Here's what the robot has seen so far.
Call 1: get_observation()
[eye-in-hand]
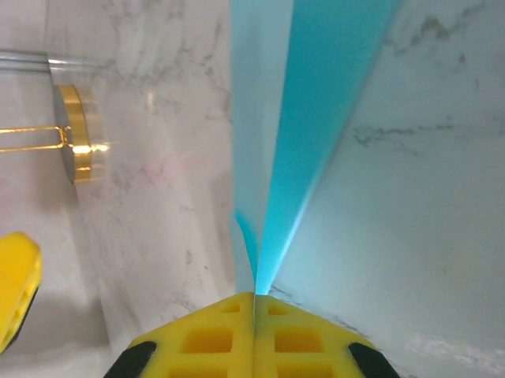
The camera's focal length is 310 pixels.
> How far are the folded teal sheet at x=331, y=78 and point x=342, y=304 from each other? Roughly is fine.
86 mm
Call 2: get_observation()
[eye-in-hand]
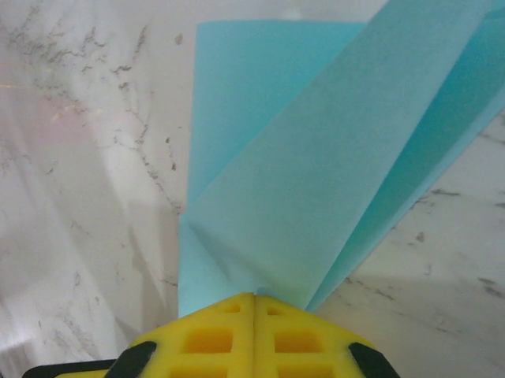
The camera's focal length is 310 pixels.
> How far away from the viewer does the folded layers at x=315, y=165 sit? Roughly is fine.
73 mm
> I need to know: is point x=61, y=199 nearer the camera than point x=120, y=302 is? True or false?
False
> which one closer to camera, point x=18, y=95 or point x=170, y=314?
Point x=170, y=314
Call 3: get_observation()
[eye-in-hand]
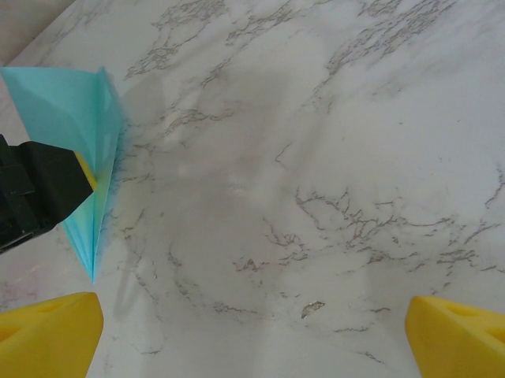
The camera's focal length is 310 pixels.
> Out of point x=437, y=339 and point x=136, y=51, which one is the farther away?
Point x=136, y=51
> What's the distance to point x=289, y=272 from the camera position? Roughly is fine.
170 mm
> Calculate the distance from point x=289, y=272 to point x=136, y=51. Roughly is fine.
251 mm
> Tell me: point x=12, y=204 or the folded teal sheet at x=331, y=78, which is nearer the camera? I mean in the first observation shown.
The folded teal sheet at x=331, y=78
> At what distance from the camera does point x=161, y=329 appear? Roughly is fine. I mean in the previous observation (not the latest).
70 mm
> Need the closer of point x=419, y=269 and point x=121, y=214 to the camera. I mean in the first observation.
Point x=419, y=269
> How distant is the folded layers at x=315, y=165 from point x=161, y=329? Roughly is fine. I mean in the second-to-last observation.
52 mm
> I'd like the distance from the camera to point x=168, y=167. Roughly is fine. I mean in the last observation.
236 mm
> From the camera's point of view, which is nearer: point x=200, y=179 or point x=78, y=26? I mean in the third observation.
Point x=200, y=179
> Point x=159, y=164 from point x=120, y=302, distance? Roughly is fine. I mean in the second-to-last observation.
87 mm
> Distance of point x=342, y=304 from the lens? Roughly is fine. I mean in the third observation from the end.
122 mm
